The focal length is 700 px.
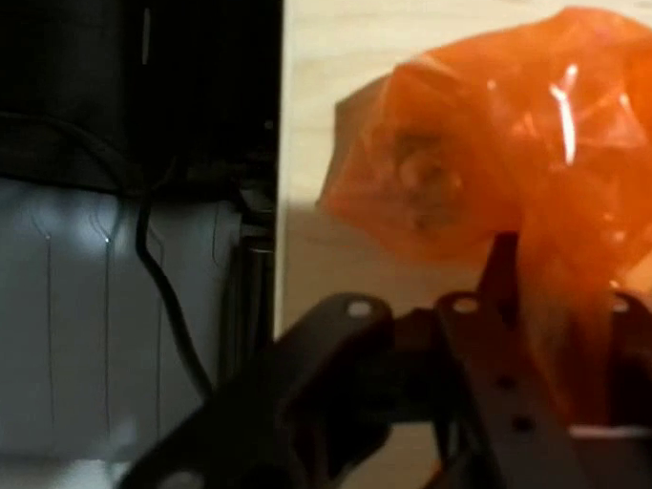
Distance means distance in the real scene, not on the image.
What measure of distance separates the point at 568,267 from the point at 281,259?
84 mm

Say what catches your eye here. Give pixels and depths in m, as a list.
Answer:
- grey ribbed suitcase (23, 323): 0.807 m

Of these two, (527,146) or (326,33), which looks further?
(326,33)

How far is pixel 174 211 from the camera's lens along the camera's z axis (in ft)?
2.57

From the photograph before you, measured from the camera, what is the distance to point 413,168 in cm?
16.7

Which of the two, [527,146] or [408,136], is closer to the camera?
[527,146]

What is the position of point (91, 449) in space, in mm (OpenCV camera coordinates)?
(-272, 239, 870)

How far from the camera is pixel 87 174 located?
2.419ft

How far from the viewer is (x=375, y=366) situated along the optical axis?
112 mm

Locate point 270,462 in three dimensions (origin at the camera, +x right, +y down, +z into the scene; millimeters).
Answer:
(-7, 27, 91)

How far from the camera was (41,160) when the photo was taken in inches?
28.61

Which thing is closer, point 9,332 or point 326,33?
point 326,33

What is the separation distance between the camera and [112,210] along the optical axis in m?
0.78

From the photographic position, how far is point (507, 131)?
14.5 centimetres

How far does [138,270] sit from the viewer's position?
78.6 centimetres

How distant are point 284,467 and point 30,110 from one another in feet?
2.25

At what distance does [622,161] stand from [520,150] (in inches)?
0.86

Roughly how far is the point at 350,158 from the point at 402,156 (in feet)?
0.05
